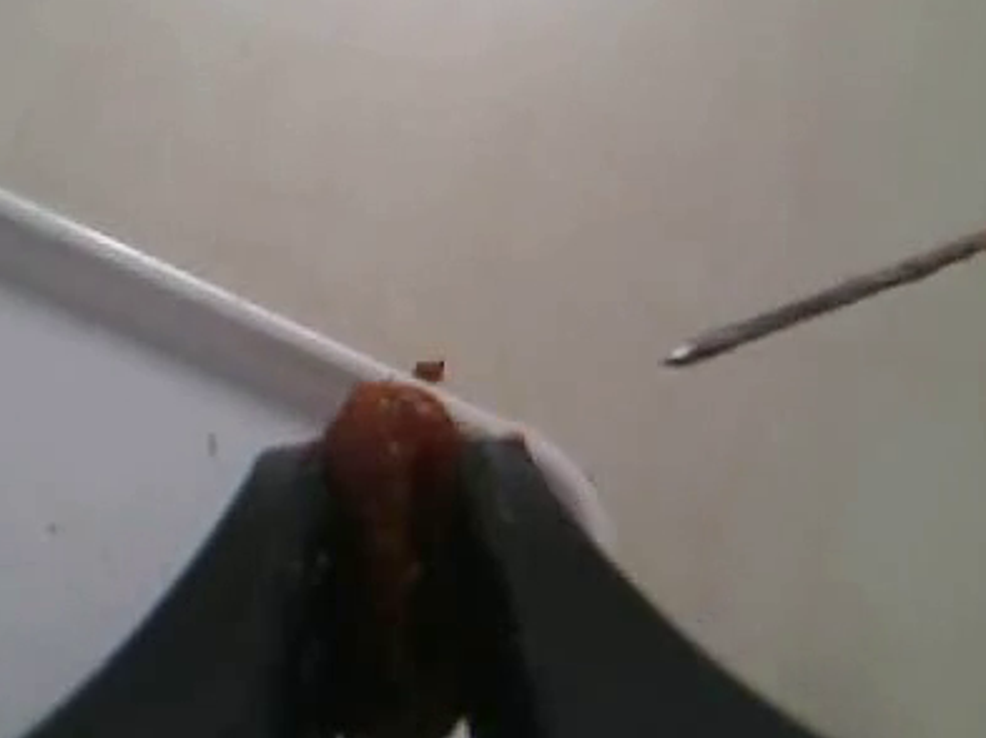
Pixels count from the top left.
The separation between the fingertips and the date at (395, 538) measures 1.0 centimetres.
